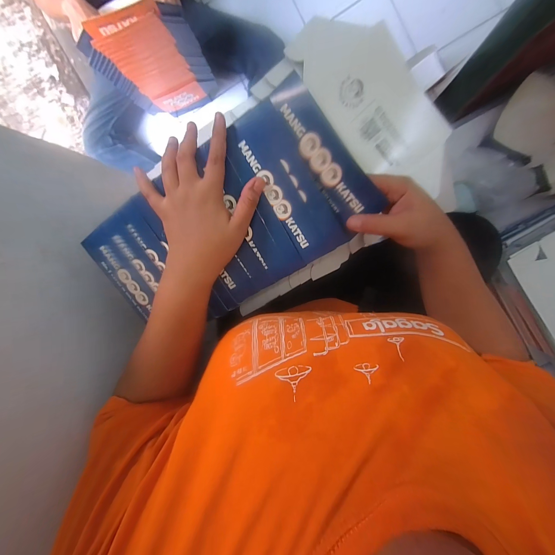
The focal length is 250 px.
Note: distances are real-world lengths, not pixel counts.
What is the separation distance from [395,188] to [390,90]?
0.563ft

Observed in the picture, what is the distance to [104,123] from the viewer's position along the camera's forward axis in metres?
0.888

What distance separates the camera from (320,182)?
26.9cm

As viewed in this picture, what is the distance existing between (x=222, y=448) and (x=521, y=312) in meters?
0.621

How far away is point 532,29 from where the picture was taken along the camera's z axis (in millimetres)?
518

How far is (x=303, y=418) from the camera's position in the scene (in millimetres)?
194

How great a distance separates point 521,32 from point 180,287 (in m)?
0.874

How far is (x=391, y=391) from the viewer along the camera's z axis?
20.2cm

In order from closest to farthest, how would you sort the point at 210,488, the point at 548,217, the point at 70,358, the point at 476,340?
the point at 210,488, the point at 476,340, the point at 70,358, the point at 548,217

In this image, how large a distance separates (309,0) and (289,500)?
1.394 meters

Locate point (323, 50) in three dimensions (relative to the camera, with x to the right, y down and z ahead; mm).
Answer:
(59, -288, 317)

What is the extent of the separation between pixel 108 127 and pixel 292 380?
1.120m

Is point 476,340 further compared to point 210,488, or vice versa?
point 476,340

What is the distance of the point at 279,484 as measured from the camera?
16.2 cm

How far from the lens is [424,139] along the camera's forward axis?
0.341 metres

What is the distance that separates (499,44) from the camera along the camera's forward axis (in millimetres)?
584

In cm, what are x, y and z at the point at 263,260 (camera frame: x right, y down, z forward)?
(-1.7, -2.0, 30.3)

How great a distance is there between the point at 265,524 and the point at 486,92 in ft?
3.212

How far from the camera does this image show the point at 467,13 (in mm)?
868

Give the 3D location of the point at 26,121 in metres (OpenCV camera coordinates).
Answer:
(-1.880, -1.164, 1.864)

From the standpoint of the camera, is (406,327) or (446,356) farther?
(406,327)

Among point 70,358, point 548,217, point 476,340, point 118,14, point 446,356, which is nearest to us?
point 446,356

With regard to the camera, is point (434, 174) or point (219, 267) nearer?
point (219, 267)
